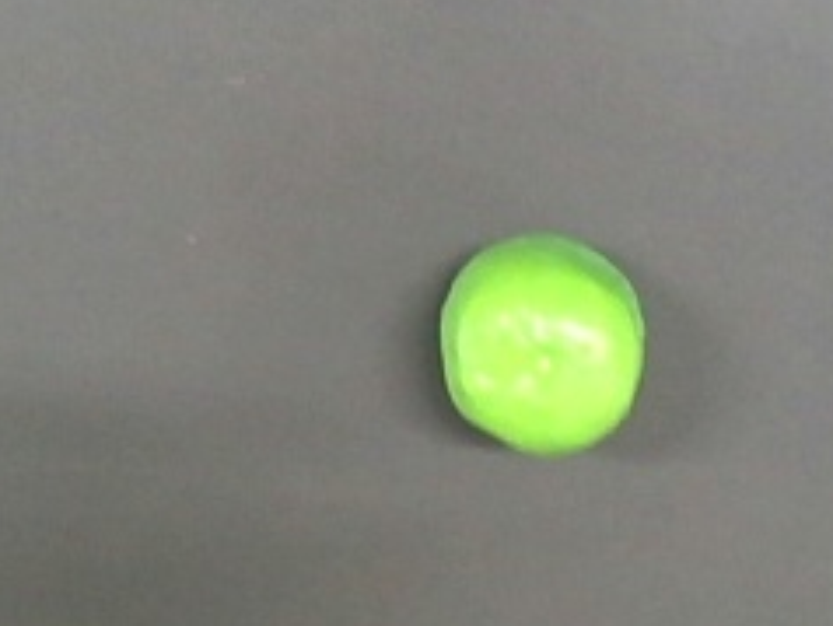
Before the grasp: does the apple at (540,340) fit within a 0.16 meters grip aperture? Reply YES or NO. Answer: YES.
